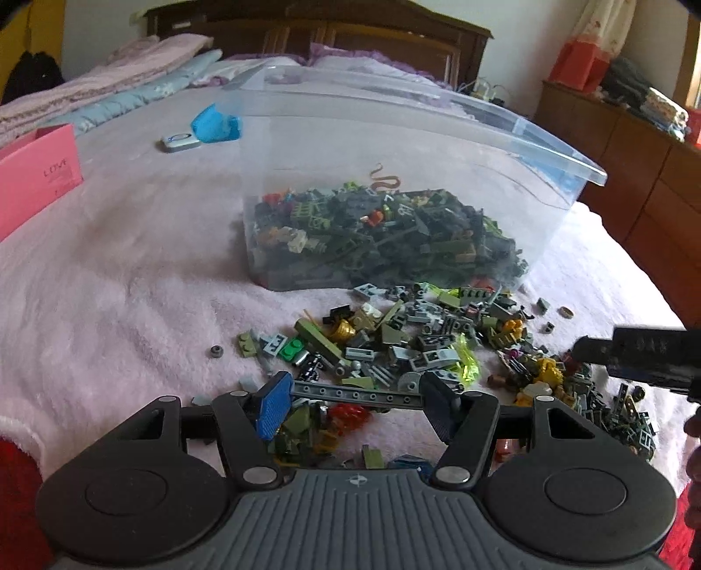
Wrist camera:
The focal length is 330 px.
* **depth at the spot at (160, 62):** 91 centimeters
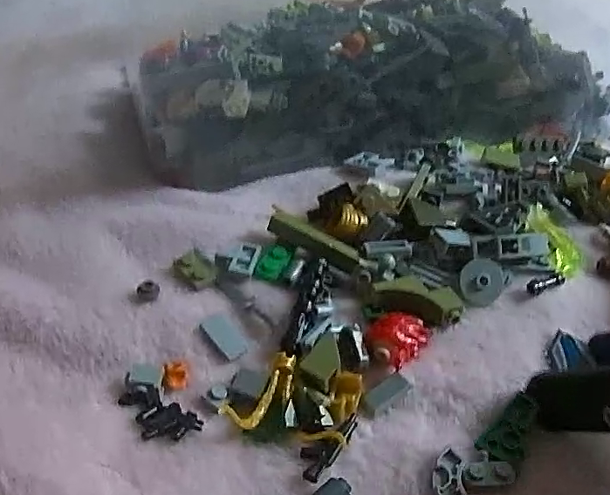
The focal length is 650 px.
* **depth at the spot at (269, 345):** 21 centimeters
